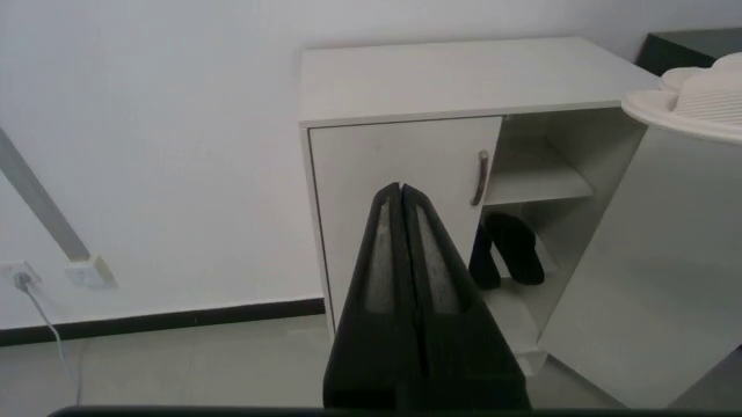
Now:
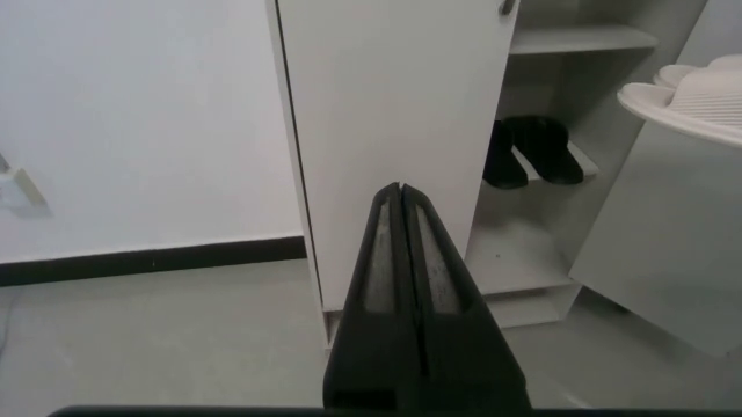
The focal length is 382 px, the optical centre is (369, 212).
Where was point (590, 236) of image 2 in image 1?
[551, 319]
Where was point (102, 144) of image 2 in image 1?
[163, 238]
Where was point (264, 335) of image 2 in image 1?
[291, 384]
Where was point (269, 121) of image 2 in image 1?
[297, 219]
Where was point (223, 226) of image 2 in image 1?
[255, 291]
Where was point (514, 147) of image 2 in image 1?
[492, 247]
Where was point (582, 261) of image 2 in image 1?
[546, 334]
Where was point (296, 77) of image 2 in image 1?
[332, 253]
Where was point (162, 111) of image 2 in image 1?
[213, 215]
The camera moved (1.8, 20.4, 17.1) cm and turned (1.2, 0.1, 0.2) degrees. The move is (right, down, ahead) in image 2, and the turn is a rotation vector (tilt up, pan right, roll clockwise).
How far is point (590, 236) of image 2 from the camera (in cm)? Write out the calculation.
In image 1: (551, 319)
Lens distortion: small
Corrected for the turn = (551, 319) rotated by (-1.2, -0.1, -0.2) degrees = (552, 327)
Disparity in y = 327 − 236 = 91 px
Pixels from centre = 327 − 212 = 115 px
Depth = (focal length × move down − pixels from centre × move ahead) / disparity = (382 × 20.4 − 115 × 17.1) / 91 = (7792.8 − 1966.5) / 91 = 5826.3 / 91 = 64.0 cm
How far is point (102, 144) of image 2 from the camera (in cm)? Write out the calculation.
In image 1: (163, 238)
Lens distortion: small
Corrected for the turn = (163, 238) rotated by (-1.2, -0.1, -0.2) degrees = (162, 247)
Disparity in y = 247 − 144 = 103 px
Pixels from centre = 247 − 212 = 35 px
Depth = (focal length × move down − pixels from centre × move ahead) / disparity = (382 × 20.4 − 35 × 17.1) / 103 = (7792.8 − 598.5) / 103 = 7194.3 / 103 = 69.8 cm
